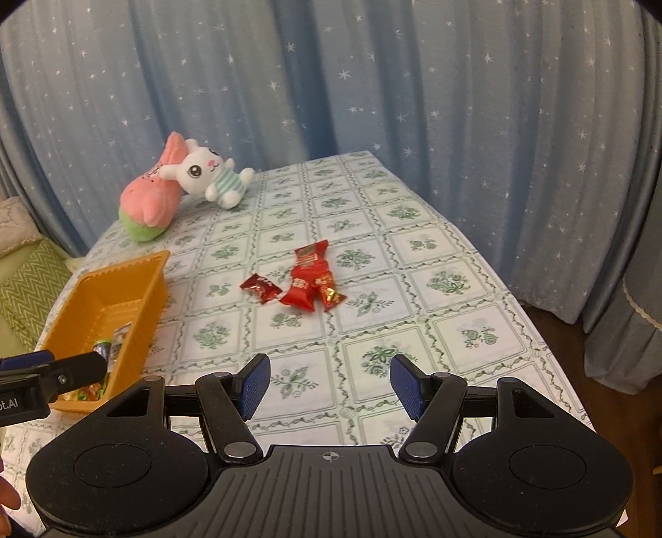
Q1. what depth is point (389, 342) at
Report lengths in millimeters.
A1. About 312 mm from the camera.

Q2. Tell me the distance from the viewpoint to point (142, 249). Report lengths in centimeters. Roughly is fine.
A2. 57 cm from the camera.

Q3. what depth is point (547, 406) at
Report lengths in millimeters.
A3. Point (547, 406) sits about 64 mm away.

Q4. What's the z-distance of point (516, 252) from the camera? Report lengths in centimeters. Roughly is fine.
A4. I'd estimate 101 cm.

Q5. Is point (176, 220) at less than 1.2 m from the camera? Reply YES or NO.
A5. YES

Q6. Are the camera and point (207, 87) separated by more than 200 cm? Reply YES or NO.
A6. NO

